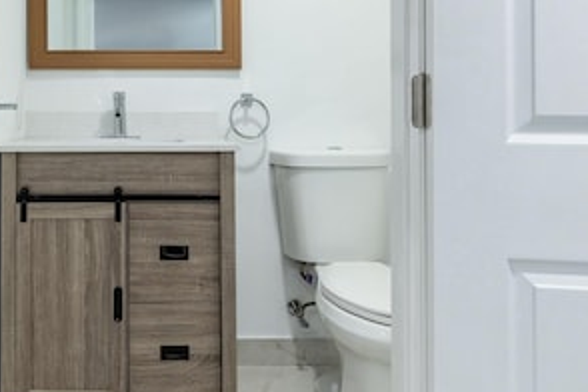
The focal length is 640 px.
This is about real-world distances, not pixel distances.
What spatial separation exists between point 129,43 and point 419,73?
5.07ft

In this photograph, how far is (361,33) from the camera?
2.59m

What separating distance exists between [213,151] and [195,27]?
0.74 metres

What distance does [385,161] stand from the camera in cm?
243

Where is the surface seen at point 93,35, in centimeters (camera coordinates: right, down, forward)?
(-77, -62, 233)

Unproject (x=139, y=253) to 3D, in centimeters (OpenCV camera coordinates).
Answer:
(-46, 17, 190)

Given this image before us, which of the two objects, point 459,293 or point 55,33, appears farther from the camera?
point 55,33

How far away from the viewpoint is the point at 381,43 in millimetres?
2604

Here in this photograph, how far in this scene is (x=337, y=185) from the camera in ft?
7.82

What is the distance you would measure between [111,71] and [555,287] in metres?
1.76

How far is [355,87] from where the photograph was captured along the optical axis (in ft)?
8.54

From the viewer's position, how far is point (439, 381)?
3.81ft

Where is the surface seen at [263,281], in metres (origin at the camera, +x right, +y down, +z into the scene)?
(-0.14, 0.32, 2.61)

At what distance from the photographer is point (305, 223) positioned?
2.41m

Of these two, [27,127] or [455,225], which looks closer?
[455,225]

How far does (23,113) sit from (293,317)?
51.6 inches

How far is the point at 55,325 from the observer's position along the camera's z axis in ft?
6.10

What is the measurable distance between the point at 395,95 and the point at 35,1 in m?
1.66

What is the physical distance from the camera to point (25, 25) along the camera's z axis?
7.41 feet

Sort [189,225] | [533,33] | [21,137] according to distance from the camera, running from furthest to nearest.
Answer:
[21,137] > [189,225] > [533,33]

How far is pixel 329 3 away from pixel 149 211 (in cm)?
118

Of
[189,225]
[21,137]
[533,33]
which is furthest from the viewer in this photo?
[21,137]

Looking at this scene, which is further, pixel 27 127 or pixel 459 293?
pixel 27 127
